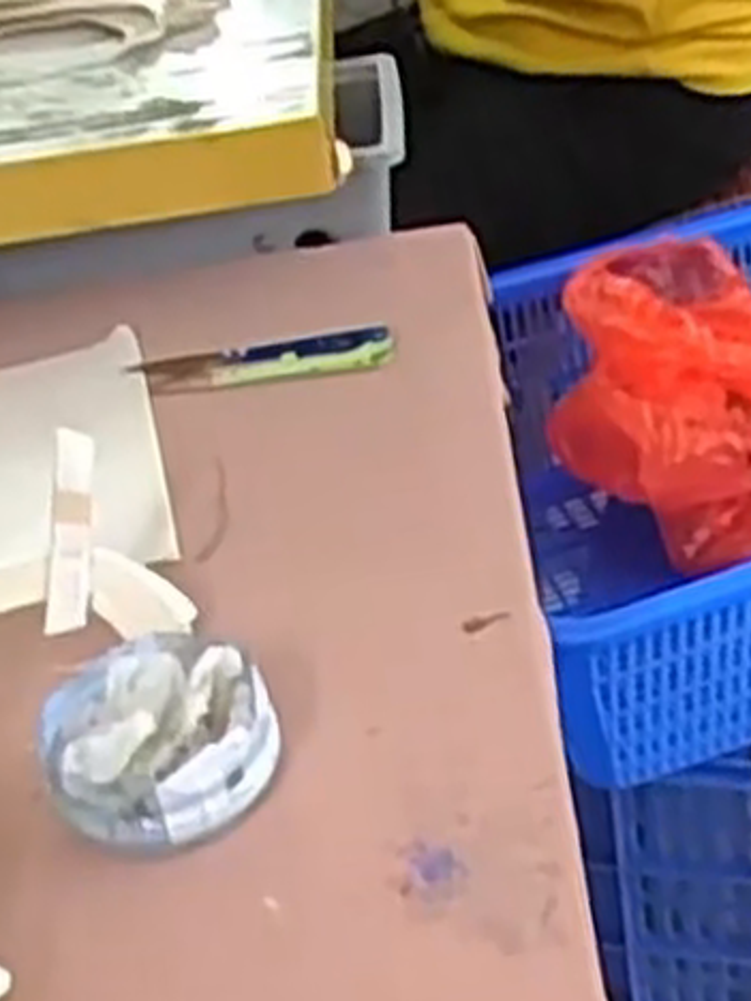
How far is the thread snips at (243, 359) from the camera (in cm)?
71.7
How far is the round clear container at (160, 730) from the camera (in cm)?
49.8
